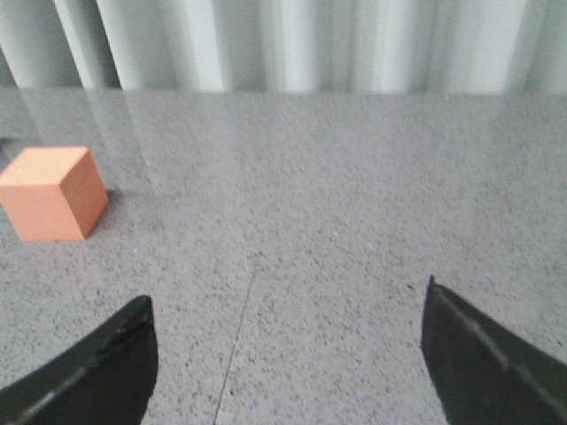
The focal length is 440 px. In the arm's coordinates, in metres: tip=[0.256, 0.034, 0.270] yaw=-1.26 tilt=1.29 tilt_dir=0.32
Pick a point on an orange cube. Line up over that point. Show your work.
Orange cube: at (54, 198)
Going straight down, the gripper lands: below the picture
Gap right in the picture ≈ -0.200 m
Gap up in the picture ≈ 0.225 m
Picture right, in the arm's axes = (cos(yaw), sin(yaw)) = (cos(-1.26), sin(-1.26)) = (0.306, -0.952)
Picture up, in the arm's axes = (-sin(yaw), cos(yaw)) = (0.952, 0.306)
Move = gap right * picture right + gap up * picture up = -0.200 * (0.306, -0.952) + 0.225 * (0.952, 0.306) = (0.153, 0.259) m
Goal = tip + move = (0.256, 0.034) + (0.153, 0.259) = (0.409, 0.293) m
Length of the move = sqrt(0.153^2 + 0.259^2) = 0.301 m
Lined up to begin with (within 0.02 m)? 0.301 >= 0.02, so no
